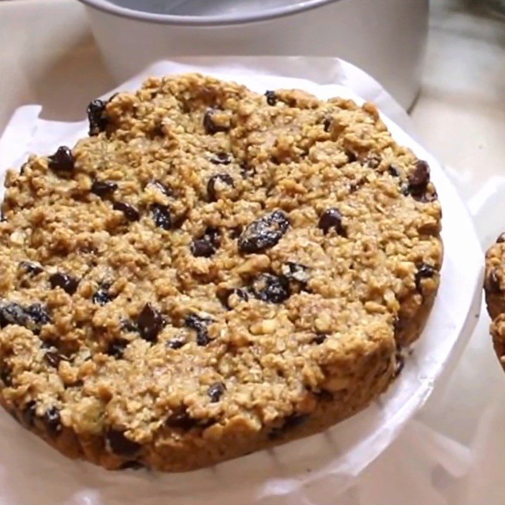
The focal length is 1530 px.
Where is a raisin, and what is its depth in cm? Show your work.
Pixel: (264, 232)
Opposite edges: (238, 249), (286, 216)
Apparent span = √((286 - 238)² + (249 - 216)²) = 58 px
True span ≈ 1.7 cm
Distance = focal length · true span / apparent span = 1530 · 1.7 / 58 = 44.8 cm
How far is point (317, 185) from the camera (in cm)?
45.9
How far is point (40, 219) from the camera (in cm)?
46.3
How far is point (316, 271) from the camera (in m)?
0.439
